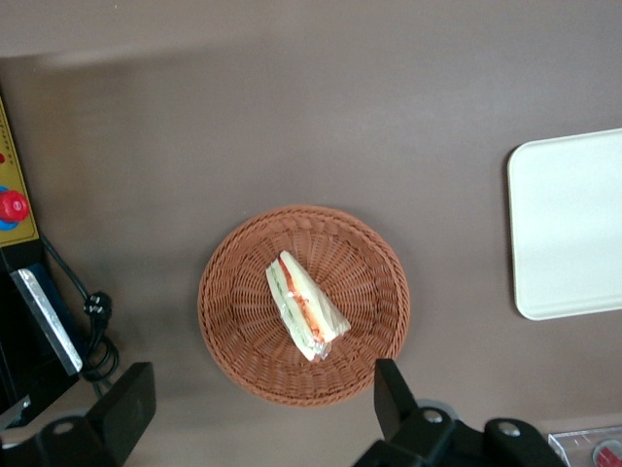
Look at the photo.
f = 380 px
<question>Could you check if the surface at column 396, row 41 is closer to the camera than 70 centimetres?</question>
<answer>yes</answer>
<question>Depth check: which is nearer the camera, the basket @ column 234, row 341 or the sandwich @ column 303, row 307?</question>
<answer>the sandwich</answer>
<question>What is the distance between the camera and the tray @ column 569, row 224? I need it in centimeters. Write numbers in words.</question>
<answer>fifty-five centimetres</answer>
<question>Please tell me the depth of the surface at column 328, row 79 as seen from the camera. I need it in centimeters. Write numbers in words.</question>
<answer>fifty-three centimetres</answer>
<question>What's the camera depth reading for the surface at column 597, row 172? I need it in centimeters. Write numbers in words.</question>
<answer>fifty-four centimetres</answer>
